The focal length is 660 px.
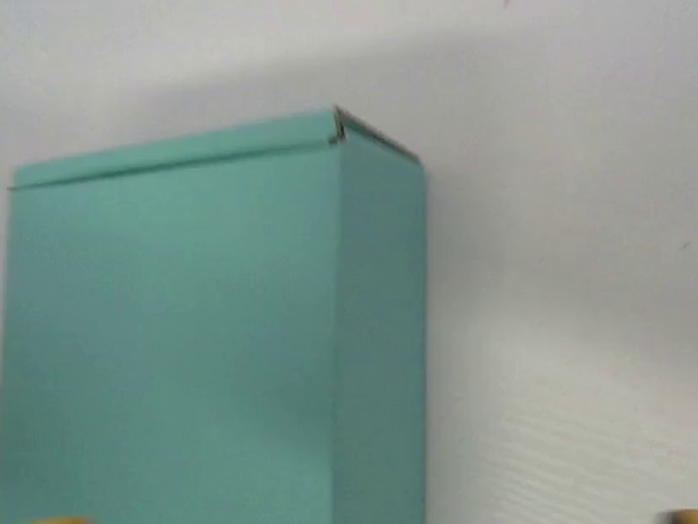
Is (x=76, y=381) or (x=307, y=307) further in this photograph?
(x=76, y=381)

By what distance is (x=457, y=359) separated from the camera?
0.511 feet

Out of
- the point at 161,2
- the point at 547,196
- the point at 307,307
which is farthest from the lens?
the point at 161,2

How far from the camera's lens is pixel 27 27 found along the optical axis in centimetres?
25.2

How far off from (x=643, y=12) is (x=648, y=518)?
10.9cm

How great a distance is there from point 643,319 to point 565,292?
0.68 inches

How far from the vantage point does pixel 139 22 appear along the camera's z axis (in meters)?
0.22

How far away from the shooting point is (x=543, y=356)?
14.6 cm

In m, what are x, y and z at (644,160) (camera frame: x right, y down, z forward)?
(0.064, -0.022, 0.140)

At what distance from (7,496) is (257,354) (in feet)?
0.28

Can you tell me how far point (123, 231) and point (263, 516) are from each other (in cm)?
7.1

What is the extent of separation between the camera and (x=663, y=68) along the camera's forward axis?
141mm

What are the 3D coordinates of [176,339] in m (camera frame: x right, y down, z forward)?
(-0.036, 0.017, 0.140)

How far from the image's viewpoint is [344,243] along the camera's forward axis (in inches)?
4.99

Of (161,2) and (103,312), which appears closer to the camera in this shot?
(103,312)

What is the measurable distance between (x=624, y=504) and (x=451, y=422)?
0.04m

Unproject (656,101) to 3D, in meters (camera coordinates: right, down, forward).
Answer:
(0.066, -0.034, 0.141)

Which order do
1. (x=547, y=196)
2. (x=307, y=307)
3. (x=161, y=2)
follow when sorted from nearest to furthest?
(x=307, y=307) < (x=547, y=196) < (x=161, y=2)

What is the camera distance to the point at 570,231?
14.6 cm

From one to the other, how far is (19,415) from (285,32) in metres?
0.12

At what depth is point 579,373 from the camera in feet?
0.47

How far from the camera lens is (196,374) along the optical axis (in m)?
0.14

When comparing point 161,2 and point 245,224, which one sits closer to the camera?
point 245,224
